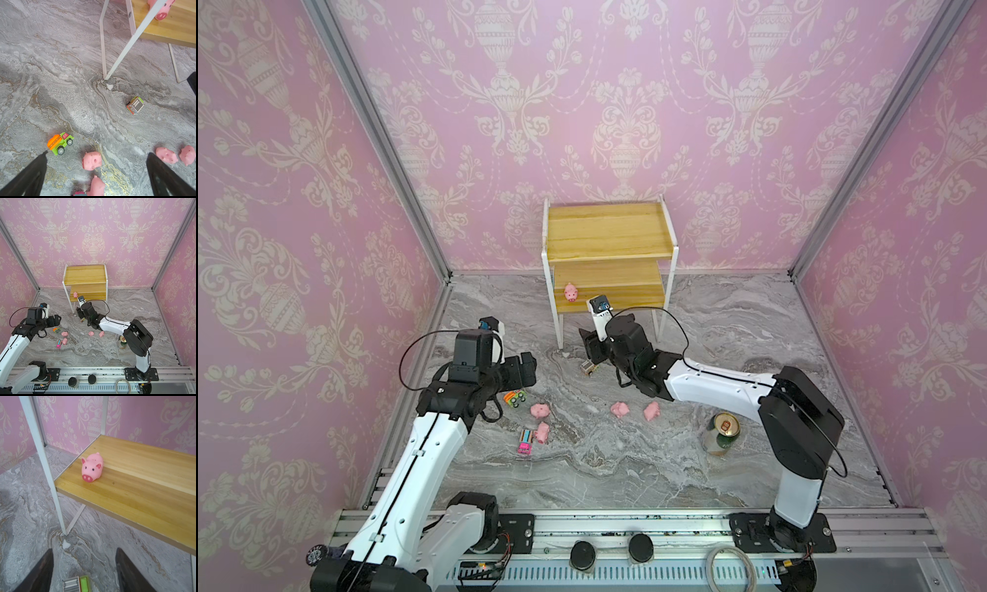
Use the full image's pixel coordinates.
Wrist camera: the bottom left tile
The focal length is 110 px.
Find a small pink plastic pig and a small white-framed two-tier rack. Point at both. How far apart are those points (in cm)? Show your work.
Small pink plastic pig: at (92, 468), depth ≈ 15.8 cm
Small white-framed two-tier rack: at (146, 490), depth ≈ 15.9 cm
Offset in the image plane ≈ 8.5 cm
Depth offset = 15.9 − 15.8 = 0.1 cm
Total distance = √(offset in the image plane² + depth offset²) = √(8.5² + 0.1²) = 8.5 cm
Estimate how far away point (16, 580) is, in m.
0.227
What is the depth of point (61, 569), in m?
0.237
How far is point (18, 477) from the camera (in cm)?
43.0
